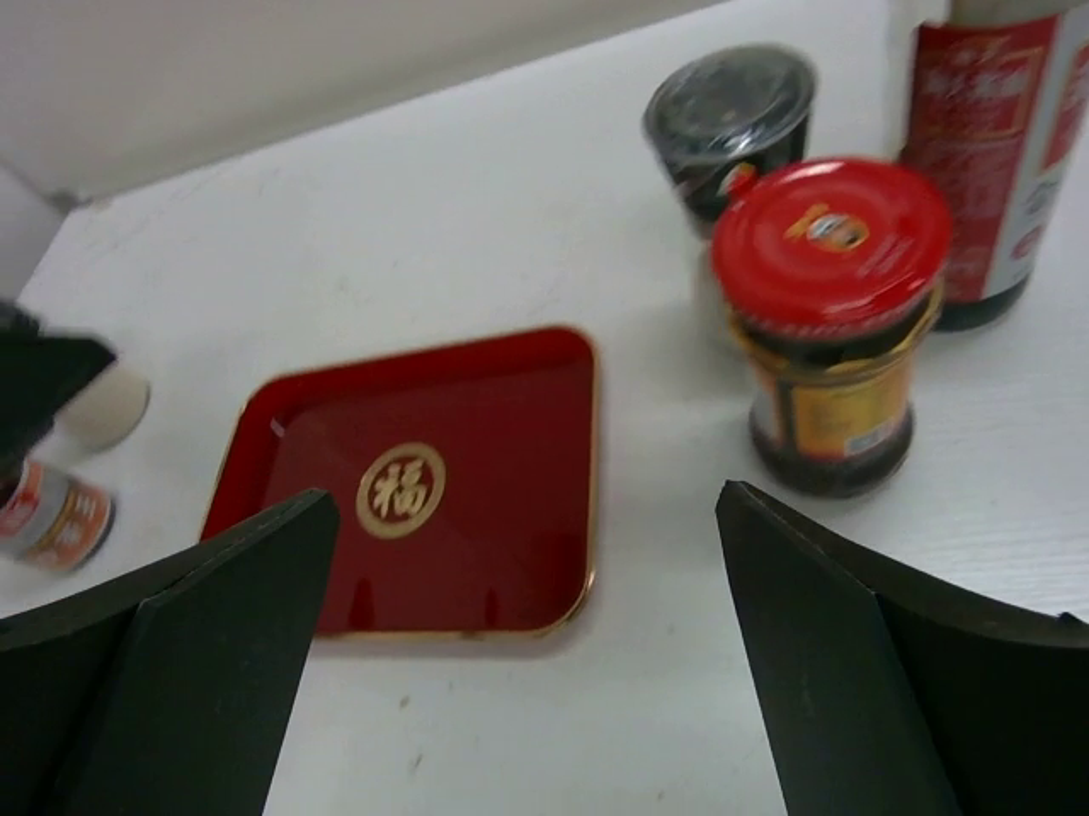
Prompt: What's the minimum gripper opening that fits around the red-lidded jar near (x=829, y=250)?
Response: Best guess: 5.7 cm.

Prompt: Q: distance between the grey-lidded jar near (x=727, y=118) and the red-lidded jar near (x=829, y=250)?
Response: About 7.8 cm apart.

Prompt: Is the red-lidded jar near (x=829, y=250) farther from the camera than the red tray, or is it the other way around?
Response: the red tray

